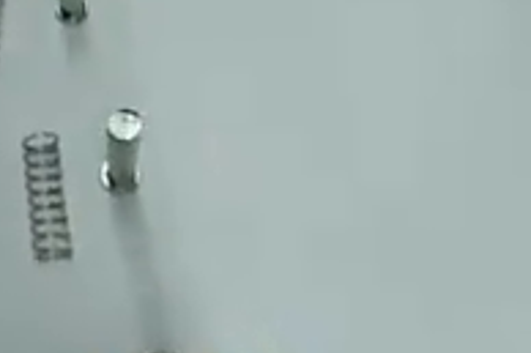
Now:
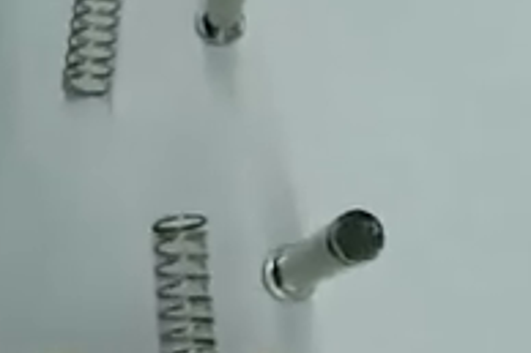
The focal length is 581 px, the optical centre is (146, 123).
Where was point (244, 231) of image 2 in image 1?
[89, 151]
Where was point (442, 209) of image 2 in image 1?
[240, 133]
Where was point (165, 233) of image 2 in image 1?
[34, 154]
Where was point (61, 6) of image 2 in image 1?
out of view
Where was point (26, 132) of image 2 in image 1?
out of view
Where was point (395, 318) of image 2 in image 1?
[202, 210]
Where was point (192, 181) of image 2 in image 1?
[53, 120]
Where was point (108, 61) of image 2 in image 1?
out of view
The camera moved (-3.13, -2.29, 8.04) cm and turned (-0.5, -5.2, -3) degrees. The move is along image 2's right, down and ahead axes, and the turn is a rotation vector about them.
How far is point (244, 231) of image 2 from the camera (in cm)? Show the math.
Same point in image 1: (89, 151)
Lens distortion: small
Corrected for the turn = (89, 151) rotated by (0.5, 5.2, 3) degrees = (141, 144)
Parallax in x = 141 - 244 = -103 px
Pixels from centre = 141 - 146 = -5 px
Depth = (focal length * move right - pixels from centre * move ahead) / parallax = (581 * (-3.13) - (-5) * 8.04) / (-103) = (-1818.53 - (-40.2)) / (-103) = -1778.33 / (-103) = 17.3 cm
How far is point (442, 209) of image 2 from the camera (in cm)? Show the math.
Same point in image 1: (240, 133)
Lens distortion: too large to triangulate
Estimated depth: about 16.9 cm
